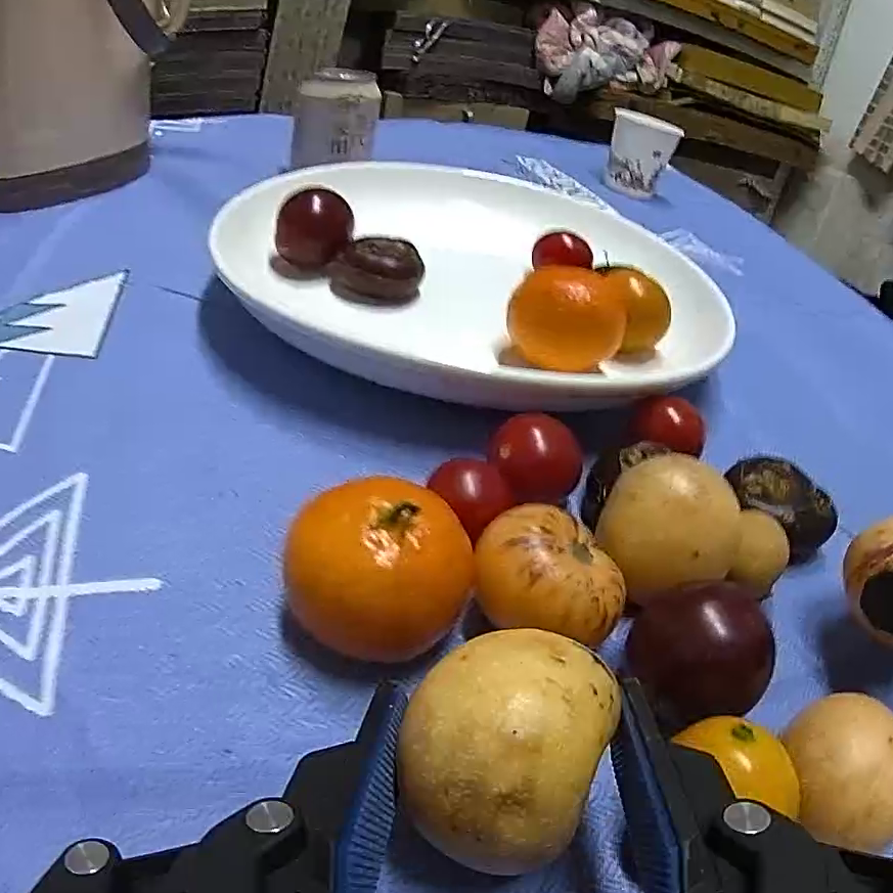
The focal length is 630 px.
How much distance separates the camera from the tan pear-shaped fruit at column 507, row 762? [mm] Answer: I'd estimate 93 millimeters.
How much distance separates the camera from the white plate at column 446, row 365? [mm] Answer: I'd estimate 191 millimeters.
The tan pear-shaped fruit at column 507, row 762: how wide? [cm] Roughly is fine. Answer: Around 3 centimeters, I'd say.
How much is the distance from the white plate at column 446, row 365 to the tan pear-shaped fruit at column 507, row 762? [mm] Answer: Just about 134 millimeters.
